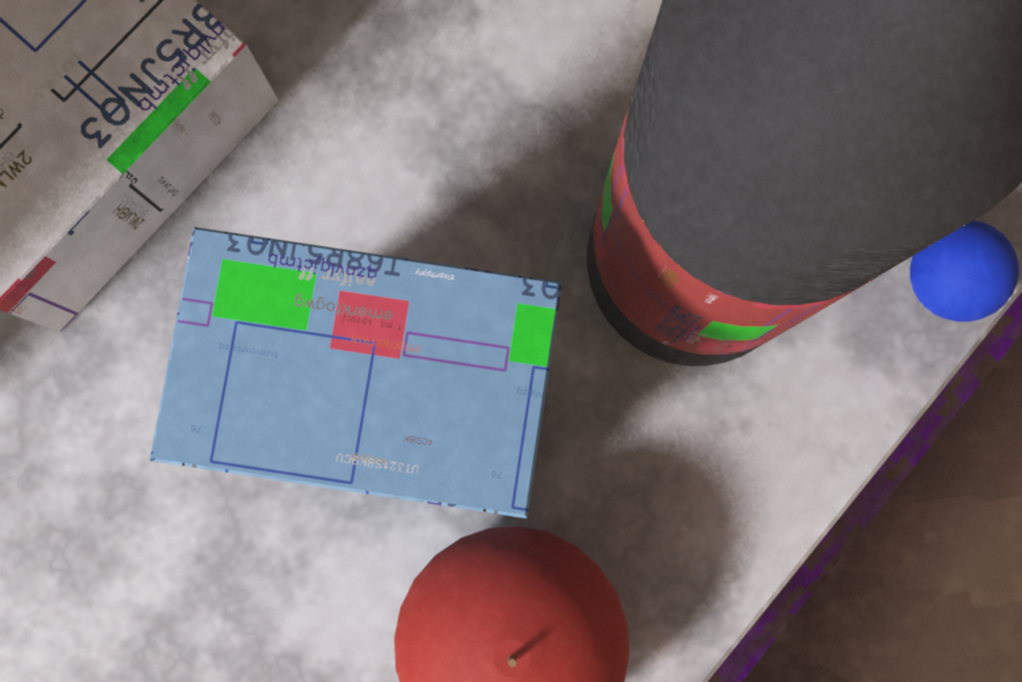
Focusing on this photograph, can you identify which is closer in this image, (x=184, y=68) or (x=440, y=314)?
(x=440, y=314)

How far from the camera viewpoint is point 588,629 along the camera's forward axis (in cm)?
39.8

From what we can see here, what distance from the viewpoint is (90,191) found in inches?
16.67

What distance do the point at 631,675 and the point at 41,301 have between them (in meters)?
0.266

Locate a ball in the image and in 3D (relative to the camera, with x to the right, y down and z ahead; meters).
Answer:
(966, 273), at (0.170, -0.025, 0.446)

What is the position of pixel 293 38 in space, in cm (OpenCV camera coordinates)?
(-9.1, -12.6, 49.7)

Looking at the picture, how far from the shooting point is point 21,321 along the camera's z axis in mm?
481

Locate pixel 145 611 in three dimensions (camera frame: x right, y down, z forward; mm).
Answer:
(-143, 106, 466)

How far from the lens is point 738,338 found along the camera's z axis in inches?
15.50

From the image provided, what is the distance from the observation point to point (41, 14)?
43.2 cm

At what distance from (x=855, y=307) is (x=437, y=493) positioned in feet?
0.799

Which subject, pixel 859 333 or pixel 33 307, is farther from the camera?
pixel 859 333

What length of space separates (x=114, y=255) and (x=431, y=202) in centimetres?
12.7

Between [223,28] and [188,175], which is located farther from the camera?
[188,175]

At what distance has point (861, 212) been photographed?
9.47 inches

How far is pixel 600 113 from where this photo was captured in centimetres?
49.3

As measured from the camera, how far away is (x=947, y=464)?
1.218 m

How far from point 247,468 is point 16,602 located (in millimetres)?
215
